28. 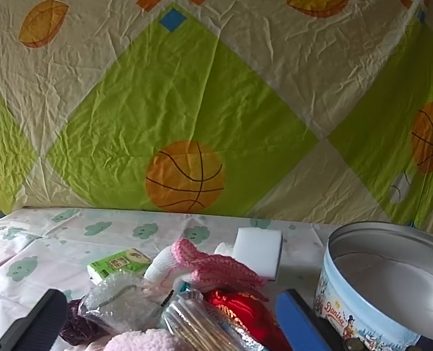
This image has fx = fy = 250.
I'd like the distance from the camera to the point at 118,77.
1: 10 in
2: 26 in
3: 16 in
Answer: 3
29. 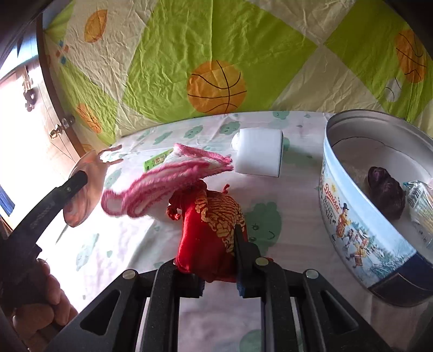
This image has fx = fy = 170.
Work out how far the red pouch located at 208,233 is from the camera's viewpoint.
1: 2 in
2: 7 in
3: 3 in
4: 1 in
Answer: 3
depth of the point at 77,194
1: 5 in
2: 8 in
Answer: 1
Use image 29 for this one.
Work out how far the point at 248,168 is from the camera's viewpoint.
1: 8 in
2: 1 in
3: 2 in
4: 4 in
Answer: 1
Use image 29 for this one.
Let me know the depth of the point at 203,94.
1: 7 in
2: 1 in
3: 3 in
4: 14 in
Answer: 4
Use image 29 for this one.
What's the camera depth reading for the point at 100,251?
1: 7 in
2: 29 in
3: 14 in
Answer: 1
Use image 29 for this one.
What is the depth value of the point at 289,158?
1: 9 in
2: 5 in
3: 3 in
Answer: 1
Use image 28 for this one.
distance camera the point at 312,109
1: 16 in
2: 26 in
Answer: 1
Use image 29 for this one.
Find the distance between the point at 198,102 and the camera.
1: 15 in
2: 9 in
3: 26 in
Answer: 1
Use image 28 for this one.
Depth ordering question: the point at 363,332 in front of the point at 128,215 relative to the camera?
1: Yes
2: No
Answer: 1
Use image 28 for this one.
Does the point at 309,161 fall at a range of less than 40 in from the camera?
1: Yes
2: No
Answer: 1
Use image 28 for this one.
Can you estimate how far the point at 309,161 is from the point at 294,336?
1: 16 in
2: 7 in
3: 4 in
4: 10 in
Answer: 1
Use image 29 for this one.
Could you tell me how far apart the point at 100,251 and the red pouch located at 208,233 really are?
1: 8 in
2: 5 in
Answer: 1
